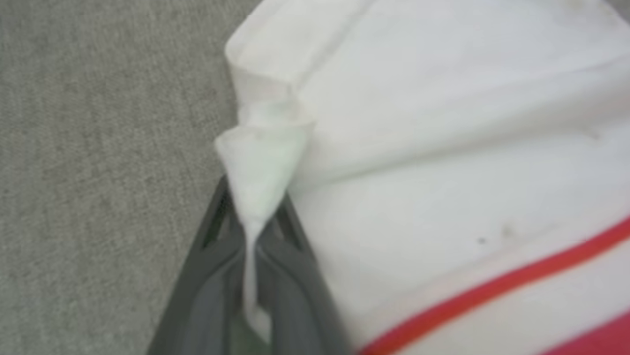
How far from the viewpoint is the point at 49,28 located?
114mm

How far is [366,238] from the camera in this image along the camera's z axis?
0.315ft

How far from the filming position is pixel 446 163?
0.104m

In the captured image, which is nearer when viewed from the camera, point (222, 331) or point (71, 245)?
point (222, 331)

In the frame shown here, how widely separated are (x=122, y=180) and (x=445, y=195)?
0.249 ft

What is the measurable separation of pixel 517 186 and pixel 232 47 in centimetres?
7.6

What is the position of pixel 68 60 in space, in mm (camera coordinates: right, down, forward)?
(-69, -33, 111)

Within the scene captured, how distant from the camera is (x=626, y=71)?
0.111 m

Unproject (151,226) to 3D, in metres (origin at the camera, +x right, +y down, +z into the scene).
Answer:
(-0.039, 0.012, 0.099)

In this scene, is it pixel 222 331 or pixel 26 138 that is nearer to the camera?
pixel 222 331

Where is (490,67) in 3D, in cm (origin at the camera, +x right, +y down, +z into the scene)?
(4.2, -2.7, 11.2)

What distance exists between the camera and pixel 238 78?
0.107m

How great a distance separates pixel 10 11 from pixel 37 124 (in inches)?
1.64

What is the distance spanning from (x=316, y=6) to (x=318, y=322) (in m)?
0.080

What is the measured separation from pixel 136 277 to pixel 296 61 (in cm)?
6.5

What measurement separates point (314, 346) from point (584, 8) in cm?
11.2

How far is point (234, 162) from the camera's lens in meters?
0.086

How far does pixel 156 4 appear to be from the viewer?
0.379ft

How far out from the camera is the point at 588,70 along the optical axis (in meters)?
0.112

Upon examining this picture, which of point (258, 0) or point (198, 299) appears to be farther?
point (258, 0)

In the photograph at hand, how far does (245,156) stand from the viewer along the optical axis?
8.6 centimetres
